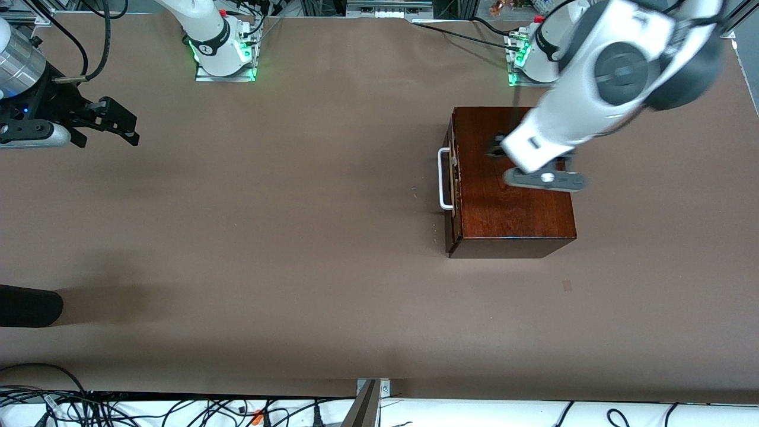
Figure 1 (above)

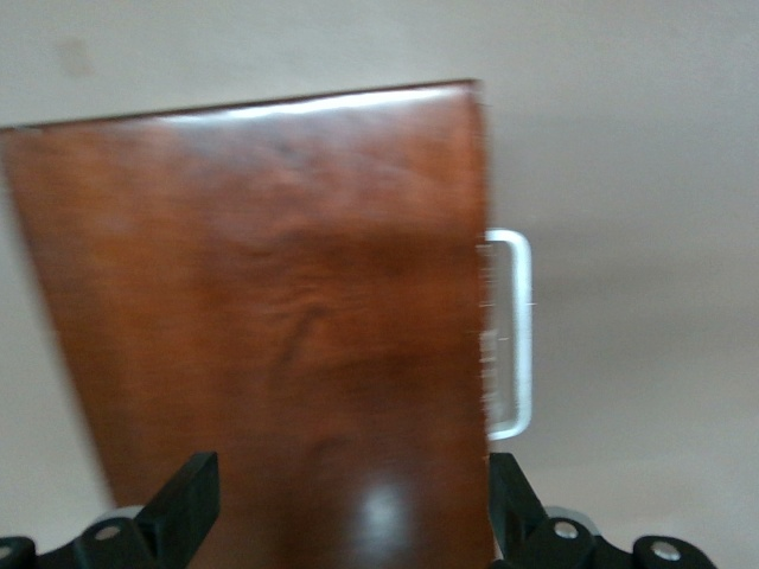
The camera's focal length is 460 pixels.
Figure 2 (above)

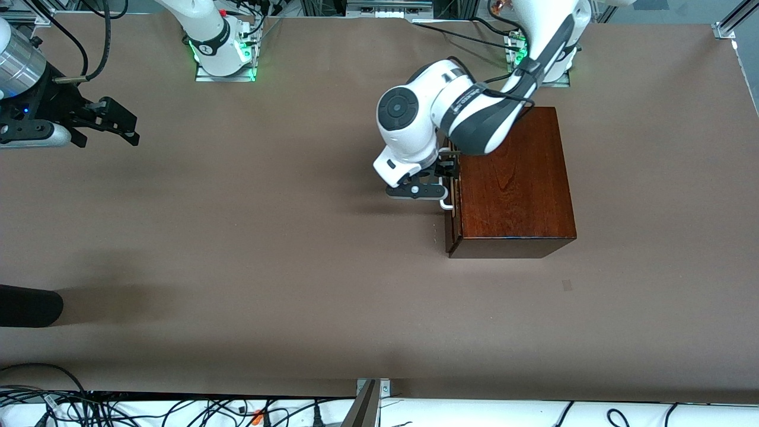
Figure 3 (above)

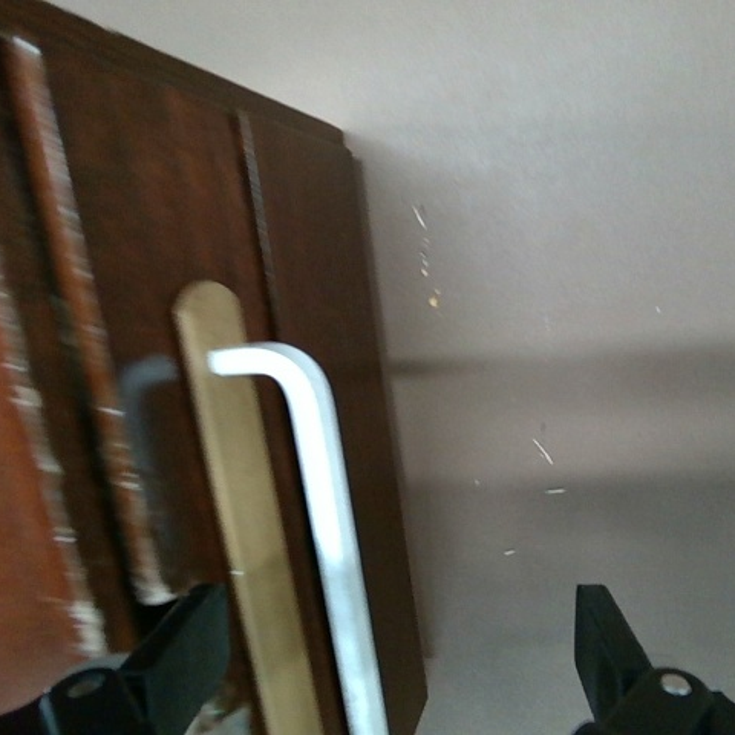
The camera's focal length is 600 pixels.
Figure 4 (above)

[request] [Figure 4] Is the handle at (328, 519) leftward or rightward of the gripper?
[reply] From what I can see, left.
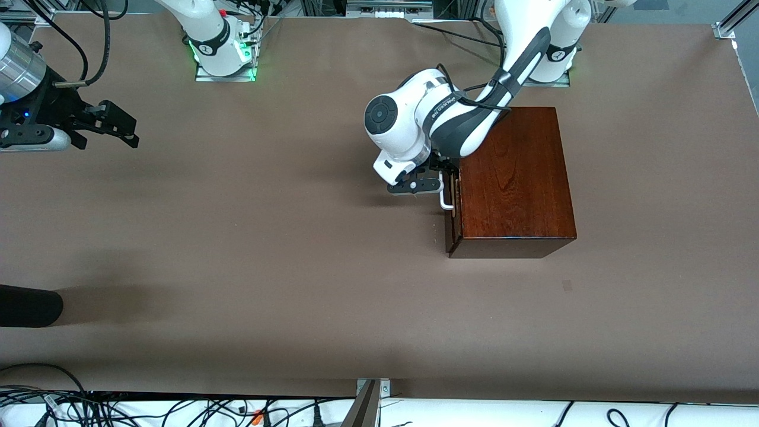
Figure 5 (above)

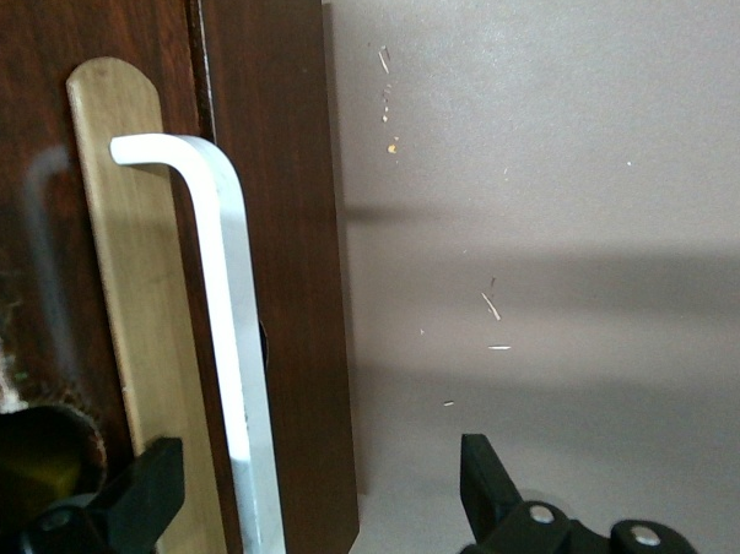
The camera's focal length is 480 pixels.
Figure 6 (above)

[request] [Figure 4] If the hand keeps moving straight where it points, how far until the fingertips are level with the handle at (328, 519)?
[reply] That'd be 1.6 centimeters.
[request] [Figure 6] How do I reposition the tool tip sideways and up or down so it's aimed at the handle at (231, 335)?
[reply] Shift 2.1 centimeters left and 4.7 centimeters up.
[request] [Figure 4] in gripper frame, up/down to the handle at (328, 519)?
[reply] About 1.7 centimeters up.
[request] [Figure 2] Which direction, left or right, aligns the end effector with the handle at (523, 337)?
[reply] right
